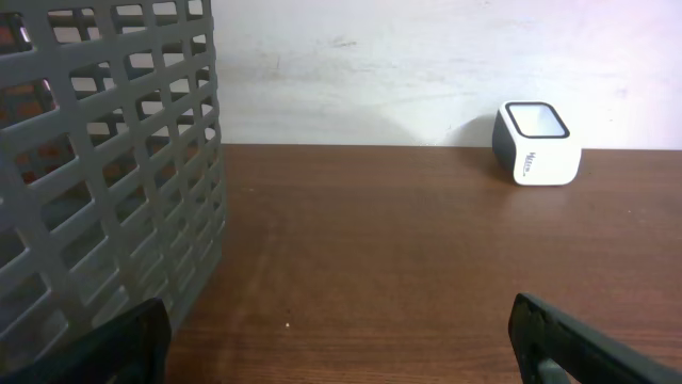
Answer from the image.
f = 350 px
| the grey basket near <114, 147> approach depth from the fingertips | 8.6 centimeters |
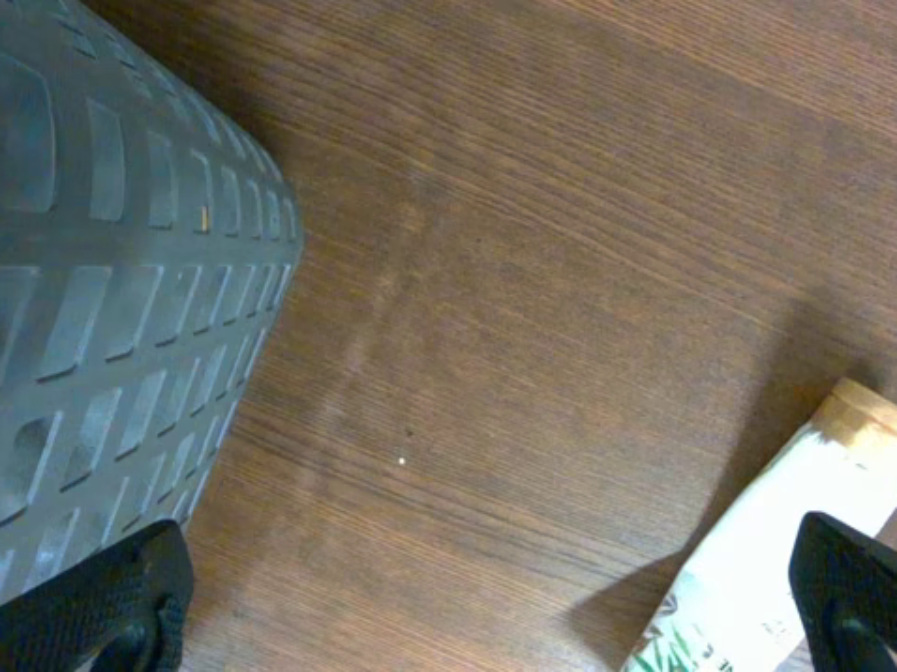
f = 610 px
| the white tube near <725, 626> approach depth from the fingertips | 12.9 centimeters |
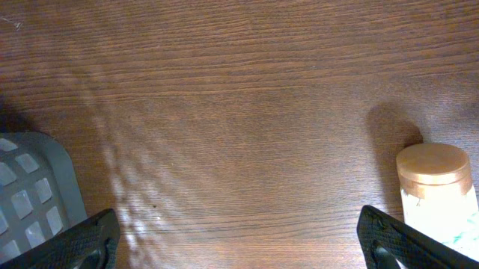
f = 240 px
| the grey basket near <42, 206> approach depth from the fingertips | 9.8 centimeters |
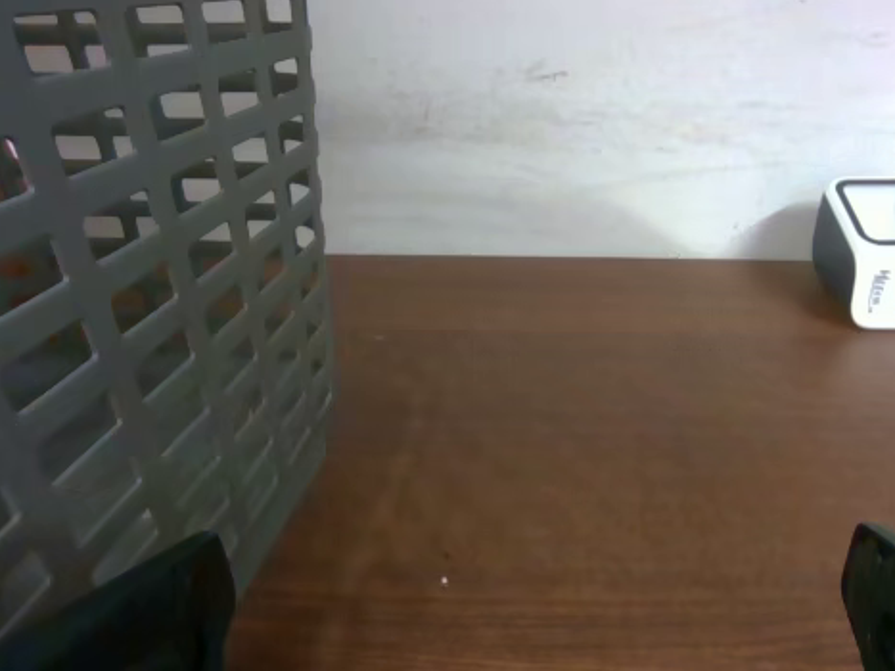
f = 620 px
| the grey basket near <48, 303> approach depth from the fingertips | 5.8 centimeters |
